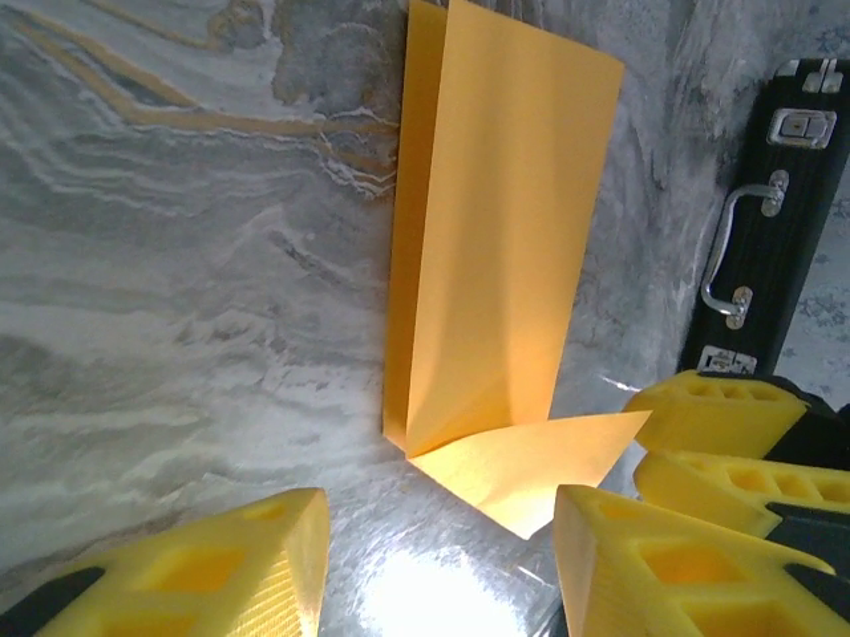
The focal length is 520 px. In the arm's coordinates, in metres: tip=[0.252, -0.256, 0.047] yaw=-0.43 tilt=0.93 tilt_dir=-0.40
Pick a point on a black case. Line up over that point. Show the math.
Black case: pixel (798, 132)
Where the gripper would land: (309, 442)
Gap right in the picture ~ 0.445 m
Gap up in the picture ~ 0.039 m
Picture right, in the arm's axes = (cos(yaw), sin(yaw)) = (cos(-0.43), sin(-0.43)) = (0.909, -0.417)
Picture up, in the arm's axes = (-sin(yaw), cos(yaw)) = (0.417, 0.909)
Move = gap right * picture right + gap up * picture up = 0.445 * (0.909, -0.417) + 0.039 * (0.417, 0.909) = (0.421, -0.150) m
Goal = tip + move = (0.252, -0.256) + (0.421, -0.150) = (0.673, -0.406) m
Length of the move = sqrt(0.421**2 + (-0.150)**2) = 0.447 m
Lined up before the move (within 0.02 m)? 0.447 >= 0.02, so no
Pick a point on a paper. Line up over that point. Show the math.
Paper: pixel (509, 106)
Where the gripper would land: (309, 442)
Gap right in the picture ~ 0.059 m
Gap up in the picture ~ 0.066 m
Picture right, in the arm's axes = (cos(yaw), sin(yaw)) = (cos(-0.43), sin(-0.43)) = (0.909, -0.417)
Picture up, in the arm's axes = (-sin(yaw), cos(yaw)) = (0.417, 0.909)
Move = gap right * picture right + gap up * picture up = 0.059 * (0.909, -0.417) + 0.066 * (0.417, 0.909) = (0.081, 0.035) m
Goal = tip + move = (0.252, -0.256) + (0.081, 0.035) = (0.333, -0.221) m
Length of the move = sqrt(0.081**2 + 0.035**2) = 0.088 m
Lined up before the move (within 0.02 m)? 0.088 >= 0.02, so no
